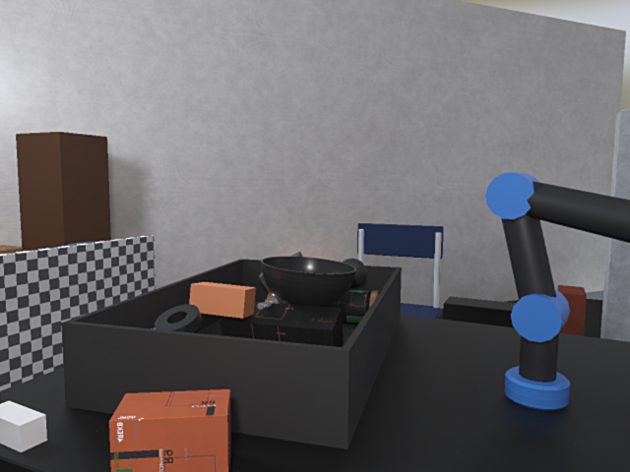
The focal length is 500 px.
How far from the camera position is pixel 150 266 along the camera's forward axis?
151.3 centimetres

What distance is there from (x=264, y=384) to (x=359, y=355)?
0.13 metres

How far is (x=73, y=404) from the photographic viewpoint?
2.282 feet

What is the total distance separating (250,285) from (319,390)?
2.226ft

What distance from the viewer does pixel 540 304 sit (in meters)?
0.69

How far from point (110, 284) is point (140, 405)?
928mm

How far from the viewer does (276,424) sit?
616 millimetres

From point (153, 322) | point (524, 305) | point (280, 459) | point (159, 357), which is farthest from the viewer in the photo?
point (153, 322)

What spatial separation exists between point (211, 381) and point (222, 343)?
53 mm

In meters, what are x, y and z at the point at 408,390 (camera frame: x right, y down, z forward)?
(0.141, 0.235, 0.762)

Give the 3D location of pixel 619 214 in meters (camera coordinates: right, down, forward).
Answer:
(0.361, -0.025, 0.595)

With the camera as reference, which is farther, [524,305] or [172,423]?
[524,305]

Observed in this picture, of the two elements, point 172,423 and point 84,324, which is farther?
point 84,324

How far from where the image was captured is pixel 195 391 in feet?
1.86

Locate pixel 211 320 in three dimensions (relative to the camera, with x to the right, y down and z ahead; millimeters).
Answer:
(-226, 184, 1096)

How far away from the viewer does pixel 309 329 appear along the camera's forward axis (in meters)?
0.83

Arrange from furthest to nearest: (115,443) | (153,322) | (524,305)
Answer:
(153,322) → (524,305) → (115,443)

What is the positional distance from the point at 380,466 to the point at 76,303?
995 mm

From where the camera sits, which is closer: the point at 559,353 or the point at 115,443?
the point at 115,443

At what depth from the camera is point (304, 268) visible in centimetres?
102.5

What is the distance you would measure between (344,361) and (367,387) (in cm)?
16.7

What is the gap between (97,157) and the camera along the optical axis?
2.72 meters

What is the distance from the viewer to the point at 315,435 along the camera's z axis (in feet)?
1.98
